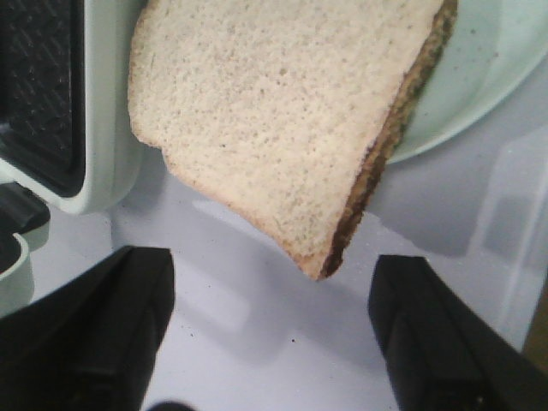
What's the camera depth reading for the spot at pixel <259, 74>?
1. 8.1 centimetres
2. 16.7 centimetres

2

Is the separation between the spot at pixel <184, 159> and the camera under 30 centimetres?
1. Yes
2. No

1

what is distance of the spot at pixel <281, 112> to the camera
1. 16.1 centimetres
2. 3.1 centimetres
3. 9.3 centimetres
4. 5.4 centimetres

1

what is distance of the spot at pixel <203, 235> to the camera
1. 25.8 centimetres
2. 17.5 centimetres
3. 56.1 centimetres
4. 38.0 centimetres

1

How far off is the spot at pixel <315, 67> from whoever took this picture?
1. 15.1 centimetres
2. 23.9 centimetres
3. 6.1 centimetres
4. 9.6 centimetres

1

Determine the distance from the spot at pixel <315, 67> to the spot at pixel <31, 353>.
1. 17.8 centimetres
2. 38.4 centimetres
3. 12.2 centimetres
4. 26.2 centimetres

3

Is the distance from the camera to the spot at pixel <374, 104> smaller than the distance from the camera to the spot at pixel <31, 353>?
1. Yes
2. No

2

